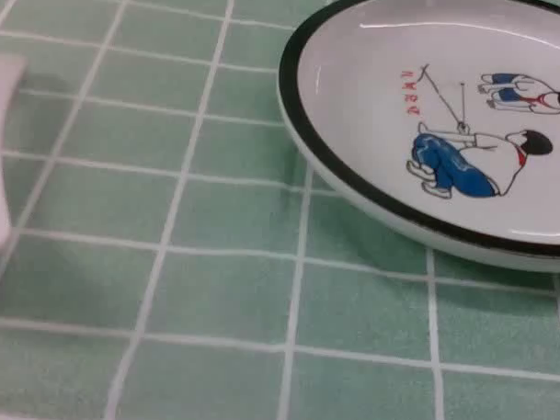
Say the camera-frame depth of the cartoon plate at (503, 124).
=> 14.3 inches
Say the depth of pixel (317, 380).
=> 10.4 inches
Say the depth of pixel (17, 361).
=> 10.4 inches
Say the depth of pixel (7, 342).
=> 10.6 inches
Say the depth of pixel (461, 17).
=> 16.2 inches
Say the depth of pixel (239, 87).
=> 14.9 inches
